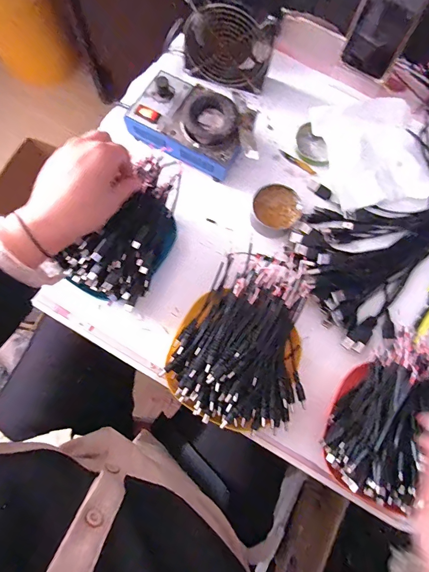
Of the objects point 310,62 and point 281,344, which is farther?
point 310,62

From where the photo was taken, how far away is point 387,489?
0.324 metres

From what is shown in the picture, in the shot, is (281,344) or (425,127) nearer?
(281,344)

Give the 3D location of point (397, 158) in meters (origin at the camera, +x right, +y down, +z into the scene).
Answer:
(0.252, -0.175, 0.489)

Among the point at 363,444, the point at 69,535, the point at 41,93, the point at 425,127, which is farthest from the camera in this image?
the point at 41,93

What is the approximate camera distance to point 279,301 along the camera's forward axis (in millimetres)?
380

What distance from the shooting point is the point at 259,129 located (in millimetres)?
505

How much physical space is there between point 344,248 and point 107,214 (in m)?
0.297

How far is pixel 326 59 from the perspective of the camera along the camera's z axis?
52.8 centimetres

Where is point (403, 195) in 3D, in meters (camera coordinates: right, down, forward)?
(0.255, -0.122, 0.480)

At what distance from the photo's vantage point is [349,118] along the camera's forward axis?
1.581ft

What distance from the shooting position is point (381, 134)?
48.4 cm

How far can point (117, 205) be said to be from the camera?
35.5cm

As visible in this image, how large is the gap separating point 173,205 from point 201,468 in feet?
1.078

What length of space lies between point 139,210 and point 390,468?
0.367m

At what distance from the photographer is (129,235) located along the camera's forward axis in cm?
39.6

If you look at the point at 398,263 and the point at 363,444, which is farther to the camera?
the point at 398,263

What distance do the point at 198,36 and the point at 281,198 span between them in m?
0.234

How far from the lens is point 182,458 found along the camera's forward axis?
1.505 ft

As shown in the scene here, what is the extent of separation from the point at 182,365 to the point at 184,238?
16.3 centimetres

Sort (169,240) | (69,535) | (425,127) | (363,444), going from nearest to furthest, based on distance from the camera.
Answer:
1. (69,535)
2. (363,444)
3. (169,240)
4. (425,127)

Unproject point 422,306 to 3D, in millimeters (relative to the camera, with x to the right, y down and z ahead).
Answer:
(259, 25, 442)

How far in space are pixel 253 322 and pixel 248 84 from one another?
362 mm
